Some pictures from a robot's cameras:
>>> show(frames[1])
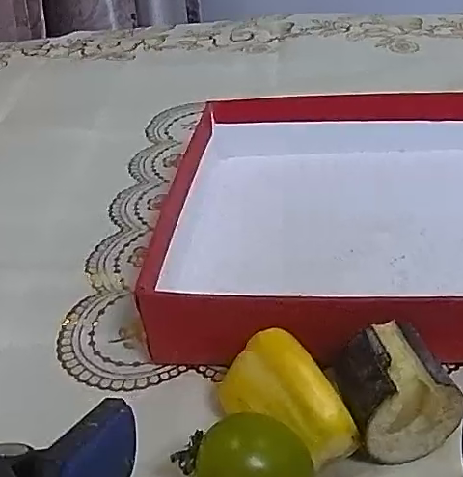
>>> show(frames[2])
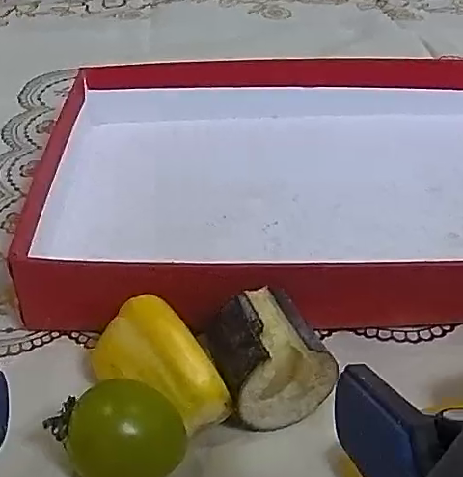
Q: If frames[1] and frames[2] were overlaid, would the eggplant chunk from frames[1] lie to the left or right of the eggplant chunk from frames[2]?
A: Right.
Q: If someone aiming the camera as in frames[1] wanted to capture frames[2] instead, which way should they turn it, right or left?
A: Right.
